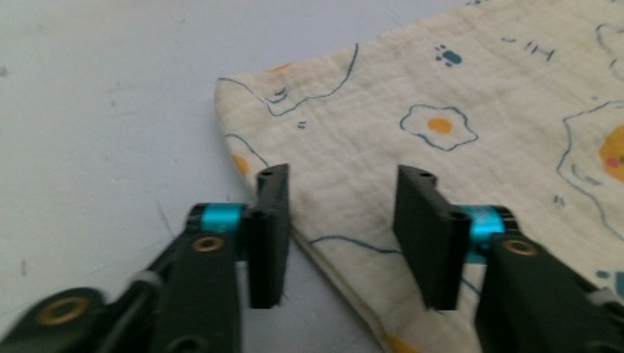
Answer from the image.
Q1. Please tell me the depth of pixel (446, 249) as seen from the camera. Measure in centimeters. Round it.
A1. About 7cm

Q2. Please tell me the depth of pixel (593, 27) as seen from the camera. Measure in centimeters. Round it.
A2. About 18cm

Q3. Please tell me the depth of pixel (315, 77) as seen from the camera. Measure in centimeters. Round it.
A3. About 15cm

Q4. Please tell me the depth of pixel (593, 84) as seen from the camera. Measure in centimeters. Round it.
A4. About 16cm

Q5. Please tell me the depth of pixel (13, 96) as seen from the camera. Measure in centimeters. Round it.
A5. About 14cm

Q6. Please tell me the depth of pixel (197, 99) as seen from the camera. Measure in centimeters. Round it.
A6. About 14cm

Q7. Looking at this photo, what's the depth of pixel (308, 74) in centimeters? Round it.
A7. About 15cm

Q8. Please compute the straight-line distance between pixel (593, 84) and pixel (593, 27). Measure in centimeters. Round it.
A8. About 5cm

